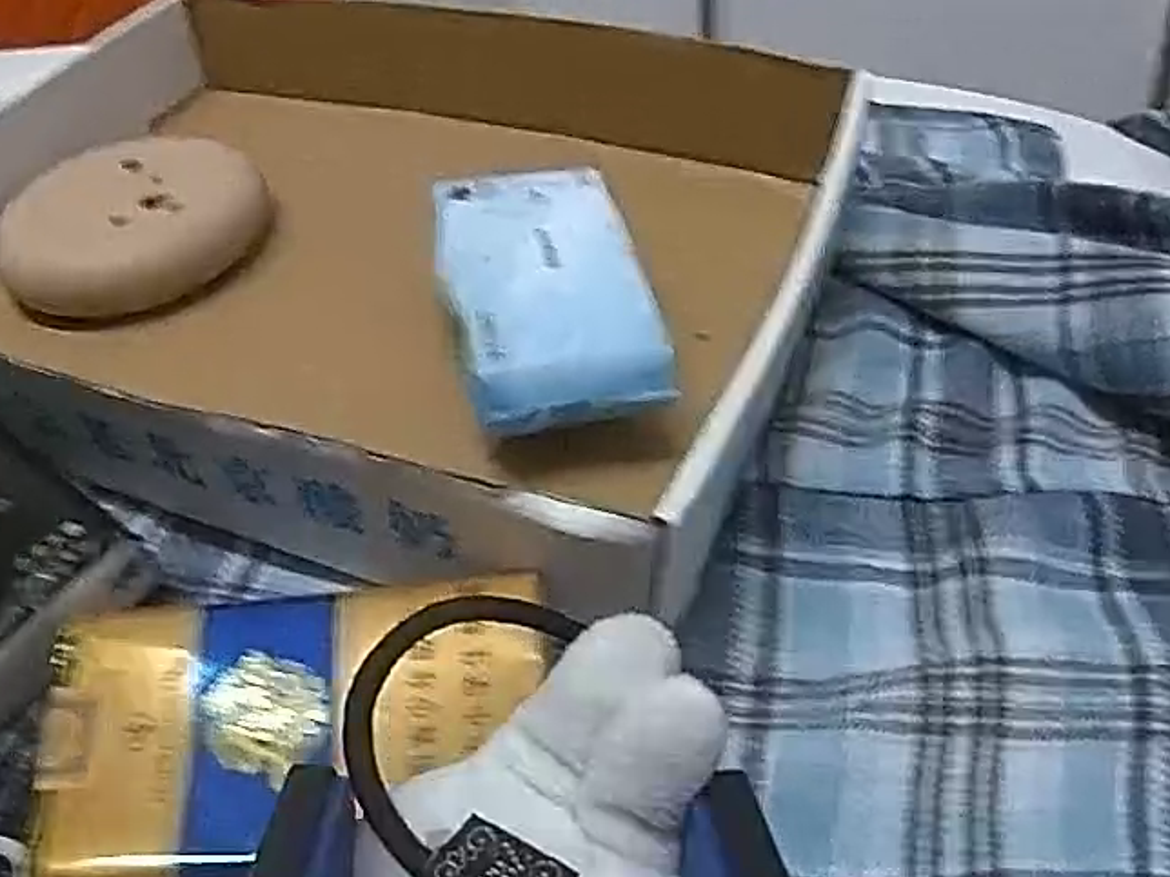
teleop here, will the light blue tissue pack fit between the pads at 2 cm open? nope
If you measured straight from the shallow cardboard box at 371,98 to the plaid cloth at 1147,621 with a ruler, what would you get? 28.6 cm
